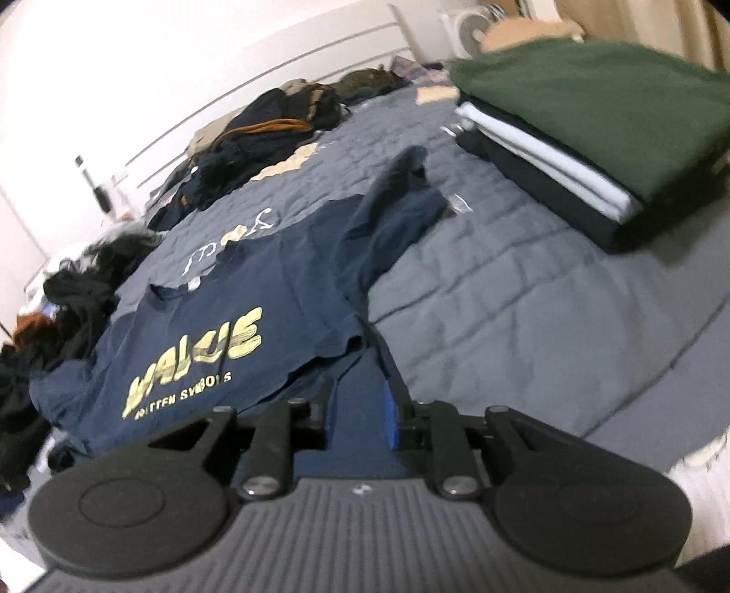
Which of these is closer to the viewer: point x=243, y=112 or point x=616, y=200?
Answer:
point x=616, y=200
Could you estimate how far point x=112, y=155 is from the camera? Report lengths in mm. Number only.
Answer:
1510
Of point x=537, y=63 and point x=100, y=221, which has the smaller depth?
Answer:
point x=537, y=63
